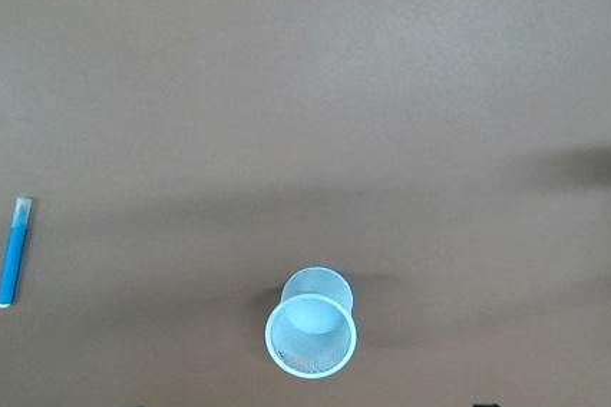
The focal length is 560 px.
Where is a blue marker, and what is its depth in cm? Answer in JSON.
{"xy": [13, 252], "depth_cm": 62.1}
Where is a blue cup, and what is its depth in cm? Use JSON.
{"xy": [311, 326], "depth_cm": 63.7}
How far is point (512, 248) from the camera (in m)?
0.631
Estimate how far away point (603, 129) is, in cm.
60.3
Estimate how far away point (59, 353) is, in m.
0.660
